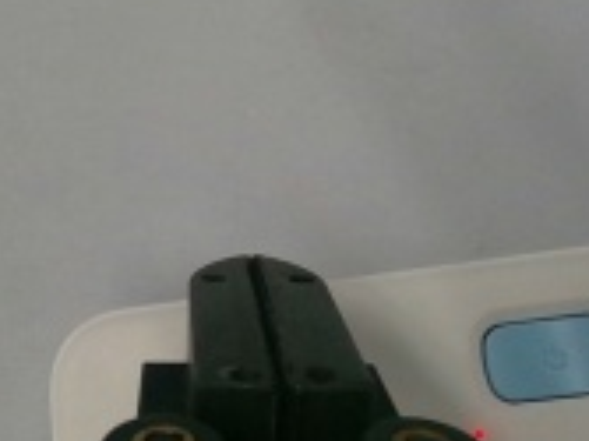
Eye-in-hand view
Find the depth of the blue switch at (548, 354).
A: 11cm B: 7cm C: 28cm D: 18cm
A: 11cm
What's the camera depth reading for point (142, 231)?
A: 15cm B: 7cm C: 2cm D: 4cm
A: 15cm
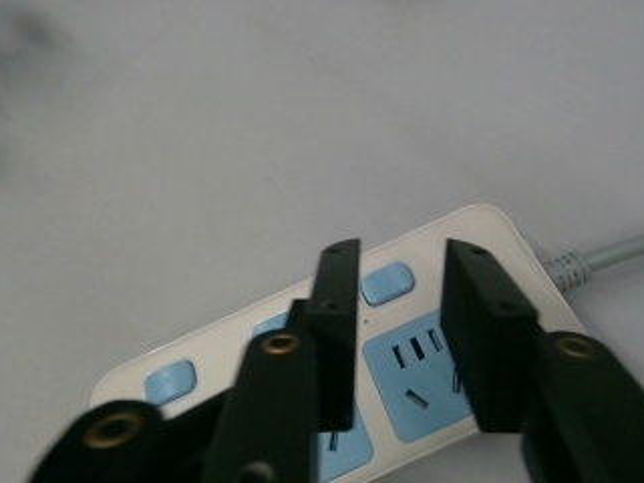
Find the depth of point (162, 218).
A: 23cm B: 46cm C: 12cm
A: 23cm
What's the camera depth reading for the end socket at (423, 387)?
A: 21cm B: 8cm C: 13cm
C: 13cm
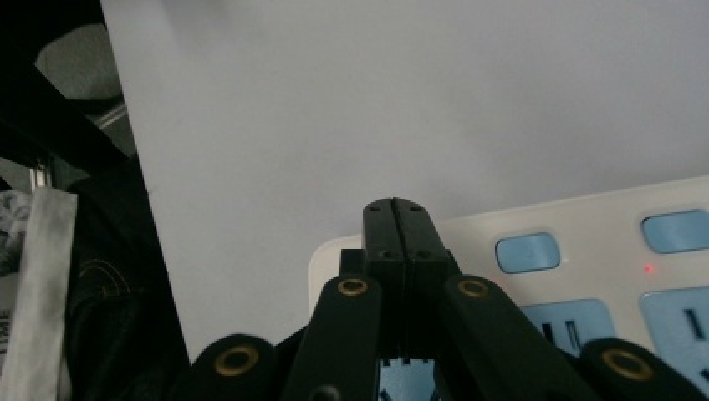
Find the depth of the small red light at (647, 269).
A: 10cm B: 3cm C: 20cm D: 5cm
A: 10cm
What's the camera depth reading for the strip at (584, 251)?
A: 11cm B: 22cm
A: 11cm
